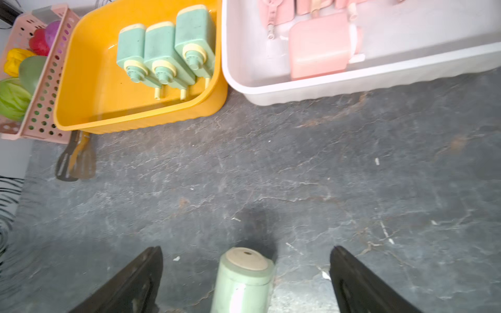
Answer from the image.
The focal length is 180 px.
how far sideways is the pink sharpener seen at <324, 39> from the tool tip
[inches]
right: 3.4 in
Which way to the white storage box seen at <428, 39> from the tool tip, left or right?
right
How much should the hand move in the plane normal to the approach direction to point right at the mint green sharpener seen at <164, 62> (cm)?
left: 12.7 cm; up: 8.7 cm
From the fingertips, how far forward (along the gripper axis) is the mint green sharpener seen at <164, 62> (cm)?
23.8 cm
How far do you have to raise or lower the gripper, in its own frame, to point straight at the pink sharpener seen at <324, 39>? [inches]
up: 4.3 in
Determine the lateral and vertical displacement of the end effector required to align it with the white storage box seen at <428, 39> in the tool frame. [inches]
right: 9.6 in; up: 4.4 in
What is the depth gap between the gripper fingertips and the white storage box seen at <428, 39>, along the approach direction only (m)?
0.213 m
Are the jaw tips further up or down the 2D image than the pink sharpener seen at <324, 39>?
down
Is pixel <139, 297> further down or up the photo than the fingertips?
down
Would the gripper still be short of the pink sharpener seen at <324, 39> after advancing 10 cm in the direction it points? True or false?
true
